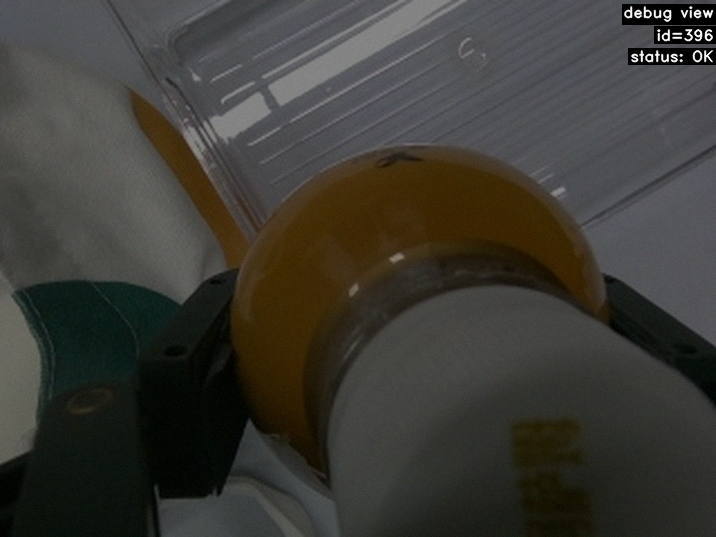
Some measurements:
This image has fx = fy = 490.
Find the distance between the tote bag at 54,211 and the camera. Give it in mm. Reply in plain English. Estimated at 132 mm.
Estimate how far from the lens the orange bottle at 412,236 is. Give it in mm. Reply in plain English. It's about 72 mm away.
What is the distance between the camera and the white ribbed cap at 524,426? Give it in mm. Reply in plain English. It's roughly 46 mm from the lens.
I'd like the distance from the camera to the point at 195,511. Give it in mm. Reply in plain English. Roughly 255 mm from the viewpoint.
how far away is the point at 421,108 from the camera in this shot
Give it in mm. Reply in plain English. Estimated at 235 mm.
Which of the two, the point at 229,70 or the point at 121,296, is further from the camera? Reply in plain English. The point at 229,70 is deeper.
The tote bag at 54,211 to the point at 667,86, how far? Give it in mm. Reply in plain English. The distance is about 281 mm.
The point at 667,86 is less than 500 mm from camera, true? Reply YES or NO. YES
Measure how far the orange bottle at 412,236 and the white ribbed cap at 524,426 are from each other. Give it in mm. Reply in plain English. Around 34 mm, point to point.
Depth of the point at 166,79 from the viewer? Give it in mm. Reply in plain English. Maybe 221 mm.
